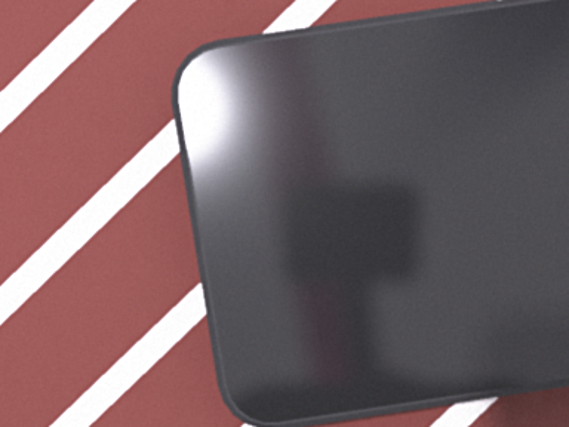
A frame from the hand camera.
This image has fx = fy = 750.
how far is the point at column 62, row 338 from the phone @ column 548, row 187 in real life Answer: 10.0cm
How far is it from the point at column 74, row 270 over to the point at column 260, row 224? Answer: 4.0cm
Taking 8cm as the threshold, is the phone @ column 548, row 187 beyond it from the camera? Answer: yes
Depth reading at the point at column 260, row 224? Answer: 14.2cm
The point at column 74, row 270 — depth? Answer: 15.3cm
What depth would a depth sensor at the camera report for the point at column 526, row 65? Answer: 13.8cm
What is the Euclidean distance between the point at column 251, row 356 and the point at column 526, row 65? Answer: 7.5cm
